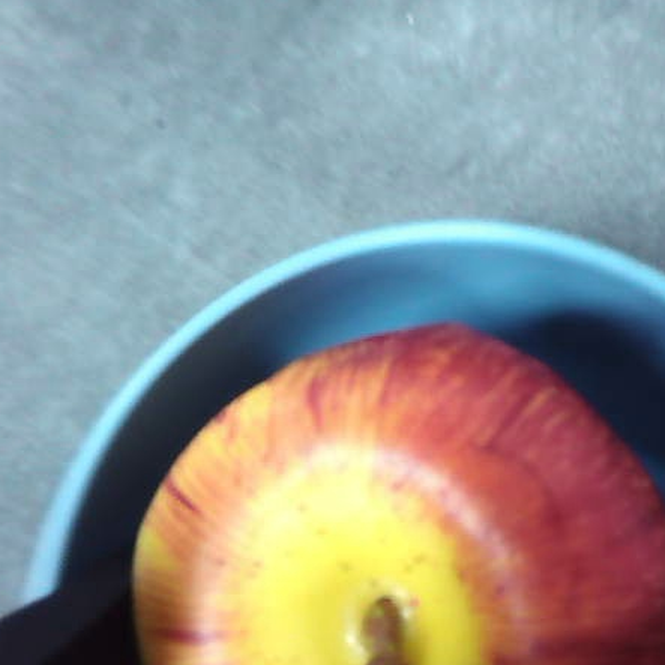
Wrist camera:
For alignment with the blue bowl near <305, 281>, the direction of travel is left.
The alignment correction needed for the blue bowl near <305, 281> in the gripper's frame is 0.020 m left and 0.042 m up.
